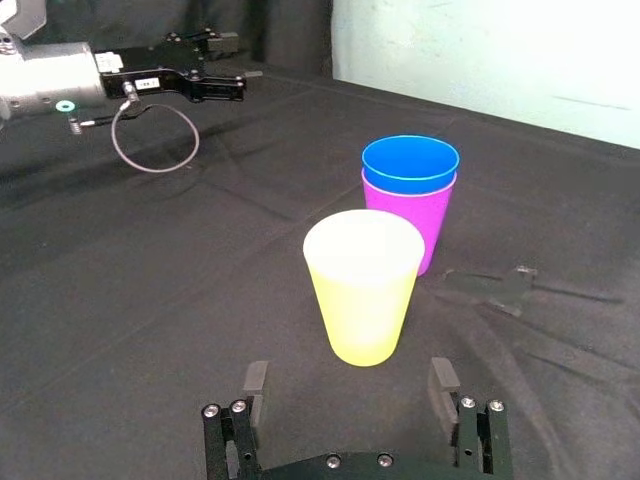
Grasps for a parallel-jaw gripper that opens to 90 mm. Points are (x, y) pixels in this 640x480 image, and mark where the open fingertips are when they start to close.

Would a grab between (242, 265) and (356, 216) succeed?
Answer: No

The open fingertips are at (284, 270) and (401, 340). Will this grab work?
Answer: Yes

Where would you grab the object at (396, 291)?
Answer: [[289, 280], [437, 281]]

